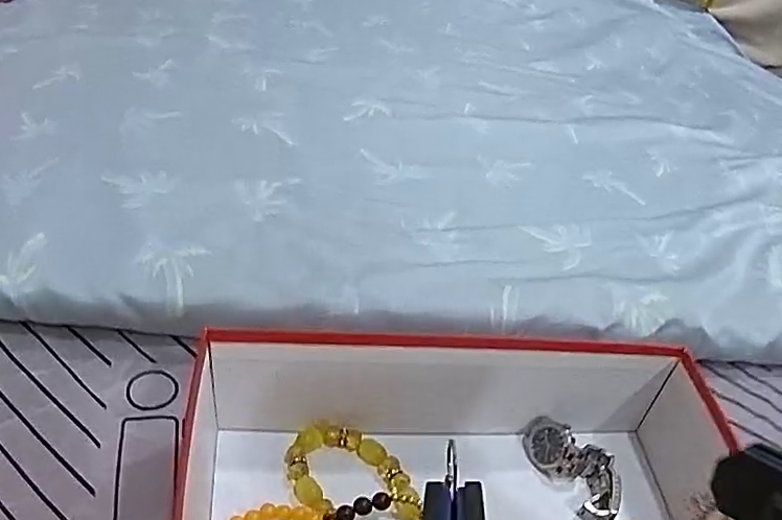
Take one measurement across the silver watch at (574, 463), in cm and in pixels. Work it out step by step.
True size ~ 6.3 cm
Endpoints: (535, 419), (619, 513)
Apparent size = sqrt((619 - 535)**2 + (513 - 419)**2) = 126 px
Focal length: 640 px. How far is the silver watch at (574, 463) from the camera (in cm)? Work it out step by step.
Depth = focal length * true size / apparent size = 640 * 6.3 / 126 = 32.0 cm
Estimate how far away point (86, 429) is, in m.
0.266
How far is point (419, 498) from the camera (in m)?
0.283
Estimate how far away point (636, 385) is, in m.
0.319
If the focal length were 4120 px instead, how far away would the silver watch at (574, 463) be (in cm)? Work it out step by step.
Depth = focal length * true size / apparent size = 4120 * 6.3 / 126 = 206.0 cm
